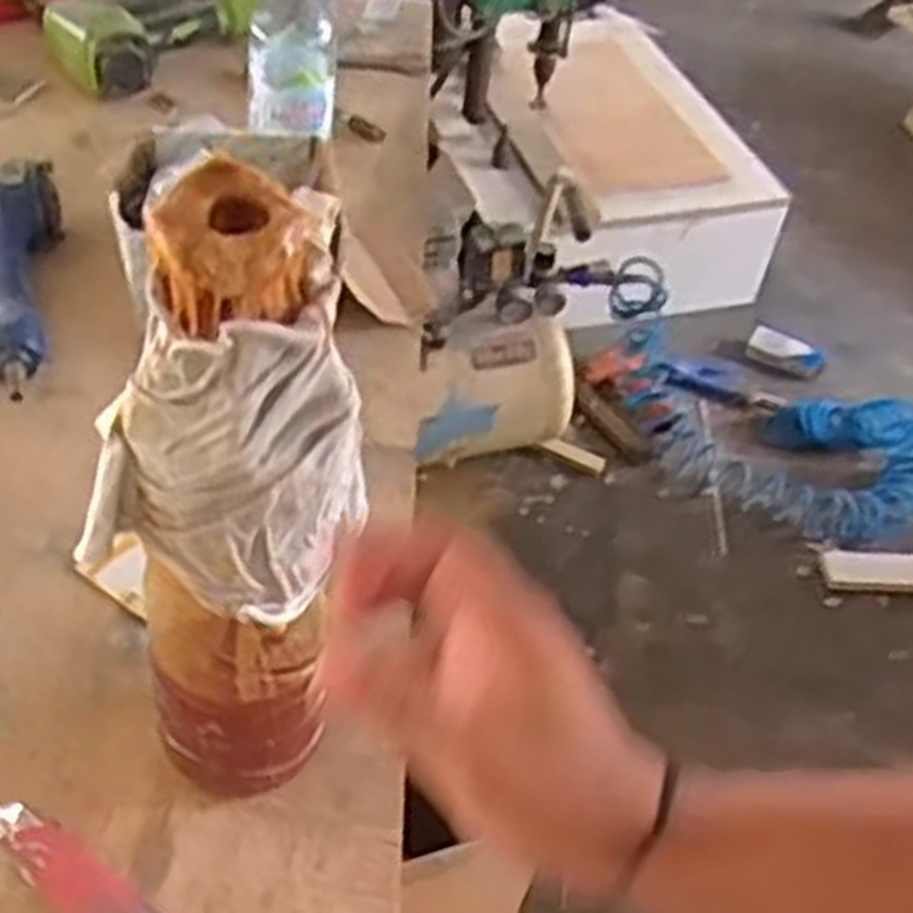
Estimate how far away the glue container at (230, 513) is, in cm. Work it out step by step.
Edges: (242, 164), (242, 797)
Actual size ~ 26.0 cm
Apparent size = 797 - 164 = 633 px
Focal length ~ 1200 px
Depth = focal length * actual size / apparent size = 1200 * 26.0 / 633 = 49.3 cm
